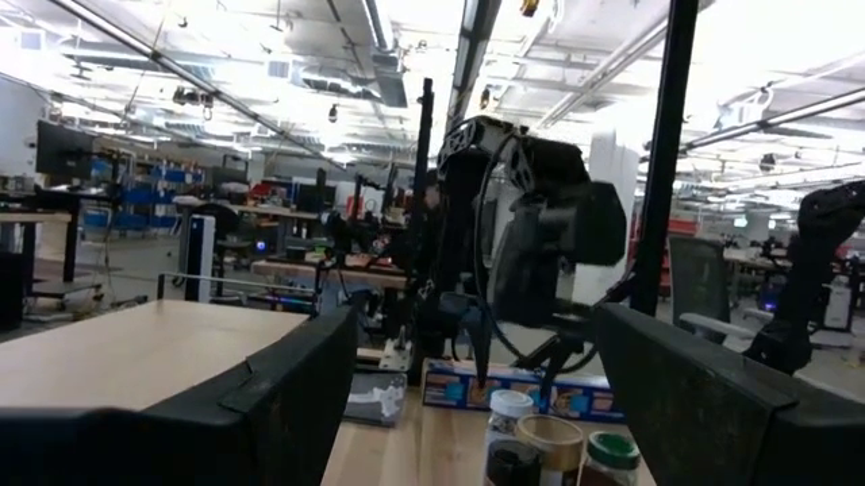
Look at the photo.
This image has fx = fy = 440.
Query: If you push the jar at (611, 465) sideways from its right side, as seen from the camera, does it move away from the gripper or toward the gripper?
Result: toward the gripper
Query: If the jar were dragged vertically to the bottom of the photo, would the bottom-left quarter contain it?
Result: no
